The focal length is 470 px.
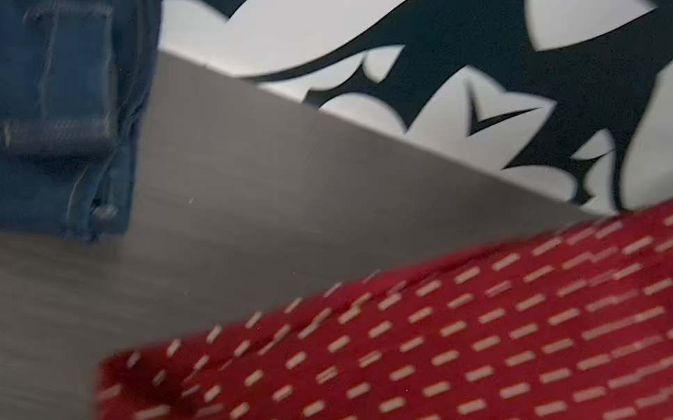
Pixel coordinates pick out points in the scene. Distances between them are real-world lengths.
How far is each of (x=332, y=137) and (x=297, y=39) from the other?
96 millimetres

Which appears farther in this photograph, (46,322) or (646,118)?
(646,118)

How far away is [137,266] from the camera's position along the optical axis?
28.0 cm

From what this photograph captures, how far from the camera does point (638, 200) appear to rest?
642 mm

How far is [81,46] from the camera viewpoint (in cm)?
30.0

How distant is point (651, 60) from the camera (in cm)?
52.3

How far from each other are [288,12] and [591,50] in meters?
0.282

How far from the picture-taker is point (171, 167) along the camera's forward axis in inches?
13.56

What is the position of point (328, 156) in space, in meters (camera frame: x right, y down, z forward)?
(-0.012, -0.045, 0.443)

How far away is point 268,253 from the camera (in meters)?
0.341

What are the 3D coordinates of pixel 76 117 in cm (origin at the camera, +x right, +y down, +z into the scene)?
(-15.2, -5.2, 25.1)

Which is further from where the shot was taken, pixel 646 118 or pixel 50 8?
pixel 646 118

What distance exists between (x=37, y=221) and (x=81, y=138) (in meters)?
0.052

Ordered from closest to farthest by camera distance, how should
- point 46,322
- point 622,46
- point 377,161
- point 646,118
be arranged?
point 46,322 → point 377,161 → point 622,46 → point 646,118

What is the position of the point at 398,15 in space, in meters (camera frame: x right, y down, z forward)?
(0.049, -0.164, 0.466)

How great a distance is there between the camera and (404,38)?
18.96 inches

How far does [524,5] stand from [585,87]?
4.50 inches

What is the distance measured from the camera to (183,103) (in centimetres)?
39.3

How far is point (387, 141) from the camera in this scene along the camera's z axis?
50.0 centimetres

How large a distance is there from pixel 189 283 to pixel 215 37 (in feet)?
0.858

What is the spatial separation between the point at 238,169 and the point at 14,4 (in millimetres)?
199

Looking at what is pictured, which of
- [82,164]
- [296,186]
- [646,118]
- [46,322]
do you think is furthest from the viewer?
[646,118]

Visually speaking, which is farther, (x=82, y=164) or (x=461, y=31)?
(x=461, y=31)
